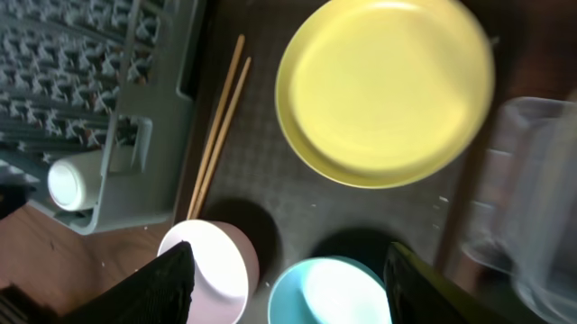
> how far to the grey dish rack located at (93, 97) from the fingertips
17.7 in
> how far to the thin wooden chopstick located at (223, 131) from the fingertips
10.6 in
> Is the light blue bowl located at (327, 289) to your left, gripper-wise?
No
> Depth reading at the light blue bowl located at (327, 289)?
11.4 in
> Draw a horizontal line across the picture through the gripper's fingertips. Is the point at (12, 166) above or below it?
Above
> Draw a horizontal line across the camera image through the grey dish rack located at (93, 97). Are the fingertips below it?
Yes
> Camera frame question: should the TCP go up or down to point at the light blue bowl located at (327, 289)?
Down
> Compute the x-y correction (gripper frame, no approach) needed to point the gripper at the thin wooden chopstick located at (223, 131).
Left by 3.0 in / down by 1.6 in
